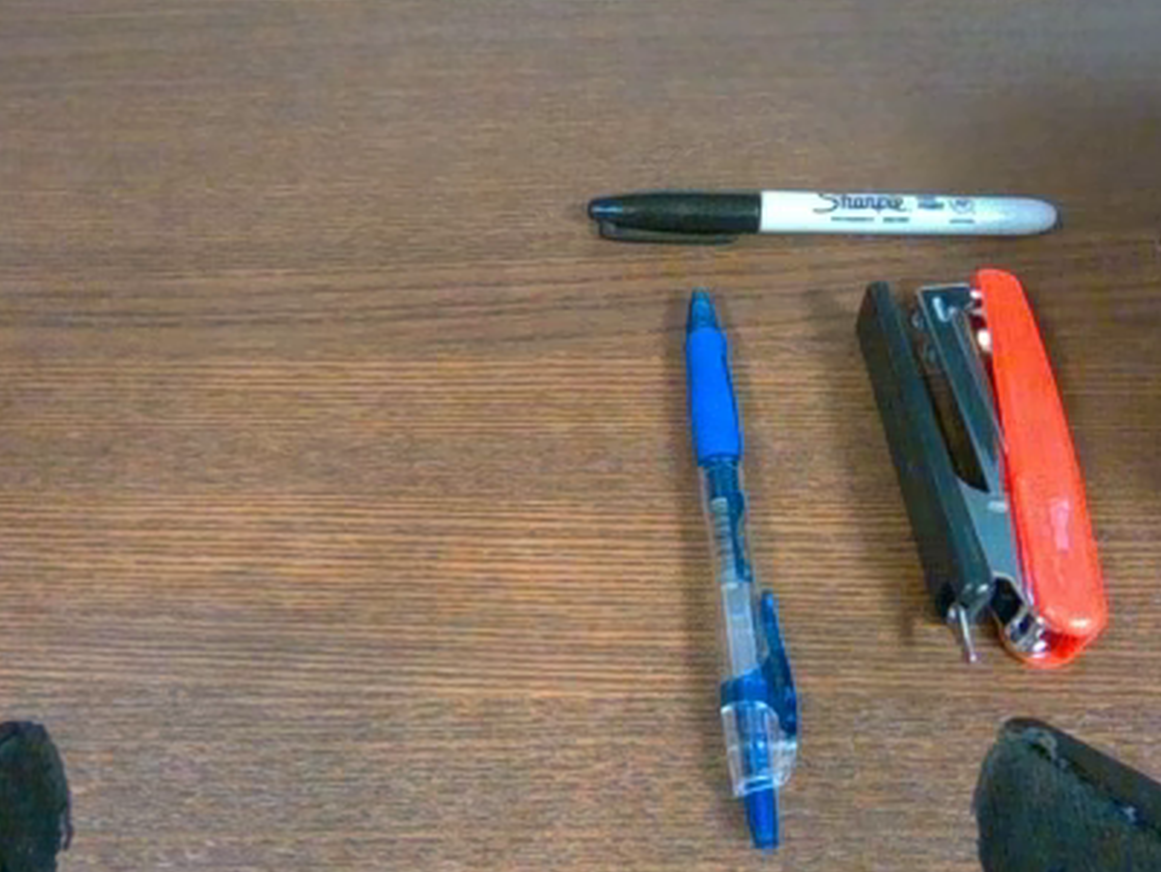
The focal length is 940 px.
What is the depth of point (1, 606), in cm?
22.7
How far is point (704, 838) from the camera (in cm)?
19.2
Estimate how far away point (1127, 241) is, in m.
0.28
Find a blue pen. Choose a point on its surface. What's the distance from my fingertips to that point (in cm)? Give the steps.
Where the fingertips would meet: at (523, 767), depth ≈ 9.5 cm
Blue pen: at (757, 679), depth ≈ 20.1 cm
Ahead = object depth − fingertip depth = 20.1 − 9.5 = 10.6 cm
Right of the fingertips ≈ 4.9 cm
Down from the fingertips ≈ 1.9 cm
Distance = √(ahead² + right² + down²) = √(10.6² + 4.9² + 1.9²) = 11.8 cm
